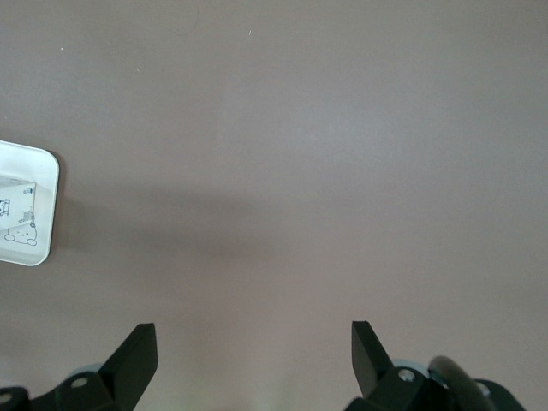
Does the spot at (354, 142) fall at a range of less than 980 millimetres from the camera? Yes
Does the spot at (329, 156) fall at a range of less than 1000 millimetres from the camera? Yes
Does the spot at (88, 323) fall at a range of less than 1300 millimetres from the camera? Yes
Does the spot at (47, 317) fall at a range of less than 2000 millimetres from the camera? Yes
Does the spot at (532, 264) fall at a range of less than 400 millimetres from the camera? No
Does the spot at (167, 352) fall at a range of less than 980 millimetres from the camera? Yes
